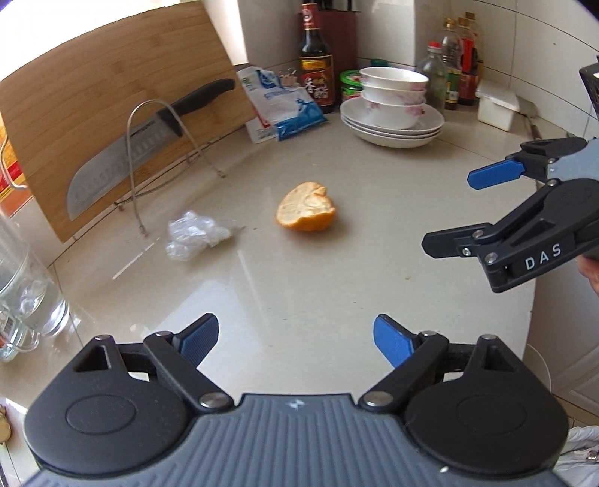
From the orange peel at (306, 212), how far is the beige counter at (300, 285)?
7.5 centimeters
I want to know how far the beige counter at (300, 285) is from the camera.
25.9 centimeters
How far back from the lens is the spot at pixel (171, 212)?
35.8 centimeters
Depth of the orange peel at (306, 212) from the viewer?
28.4 centimeters
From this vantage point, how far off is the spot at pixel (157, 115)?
30.7 centimeters
